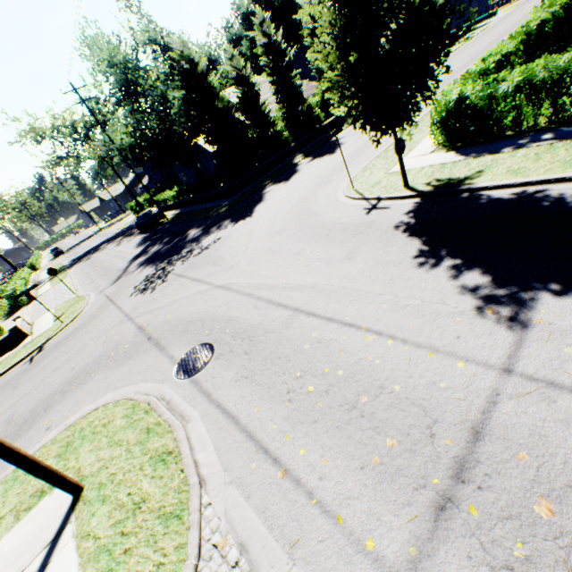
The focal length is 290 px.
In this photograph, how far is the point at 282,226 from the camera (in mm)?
12078

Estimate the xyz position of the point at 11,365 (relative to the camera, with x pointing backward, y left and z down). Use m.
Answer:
(-13.09, 12.58, 3.66)

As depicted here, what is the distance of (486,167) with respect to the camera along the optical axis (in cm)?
816

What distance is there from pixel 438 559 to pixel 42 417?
1018cm

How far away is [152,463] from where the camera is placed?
5.02 metres

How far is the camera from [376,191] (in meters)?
10.4

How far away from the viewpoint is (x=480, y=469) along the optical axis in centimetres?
309

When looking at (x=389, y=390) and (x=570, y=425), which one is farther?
(x=389, y=390)

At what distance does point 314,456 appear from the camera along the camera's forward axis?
157 inches

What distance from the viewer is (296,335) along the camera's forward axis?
6184 millimetres

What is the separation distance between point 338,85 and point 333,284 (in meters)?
5.51

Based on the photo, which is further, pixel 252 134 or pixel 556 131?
pixel 252 134

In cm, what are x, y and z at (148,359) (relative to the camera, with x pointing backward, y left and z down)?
(-814, 390, 210)

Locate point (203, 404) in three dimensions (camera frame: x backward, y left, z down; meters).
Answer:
(-5.80, 1.68, 2.40)

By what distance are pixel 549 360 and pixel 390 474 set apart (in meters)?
2.48

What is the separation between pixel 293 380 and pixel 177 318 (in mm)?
5696

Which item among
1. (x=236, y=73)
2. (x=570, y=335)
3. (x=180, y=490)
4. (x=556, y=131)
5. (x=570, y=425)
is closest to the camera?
(x=570, y=425)

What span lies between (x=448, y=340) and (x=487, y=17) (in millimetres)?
75961

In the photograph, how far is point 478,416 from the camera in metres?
3.49

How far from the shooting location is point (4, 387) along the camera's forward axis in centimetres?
1155

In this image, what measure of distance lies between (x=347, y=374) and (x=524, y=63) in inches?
709

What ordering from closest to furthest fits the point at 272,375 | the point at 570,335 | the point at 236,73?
the point at 570,335
the point at 272,375
the point at 236,73

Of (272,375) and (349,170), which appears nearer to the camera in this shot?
(272,375)
